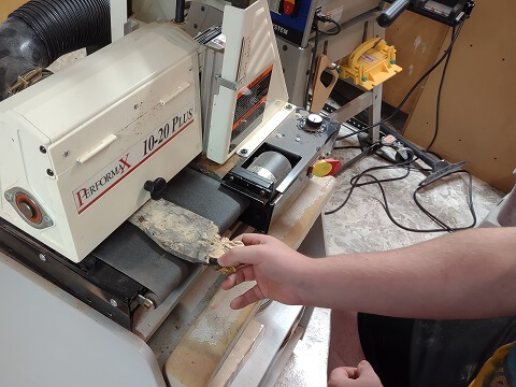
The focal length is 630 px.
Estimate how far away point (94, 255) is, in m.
0.947
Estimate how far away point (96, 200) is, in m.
0.911
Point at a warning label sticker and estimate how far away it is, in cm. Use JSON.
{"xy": [251, 104], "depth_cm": 109.4}
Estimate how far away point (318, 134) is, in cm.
115.9
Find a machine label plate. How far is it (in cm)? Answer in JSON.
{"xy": [131, 159], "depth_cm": 95.1}
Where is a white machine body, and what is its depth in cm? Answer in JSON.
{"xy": [95, 139], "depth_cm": 87.3}
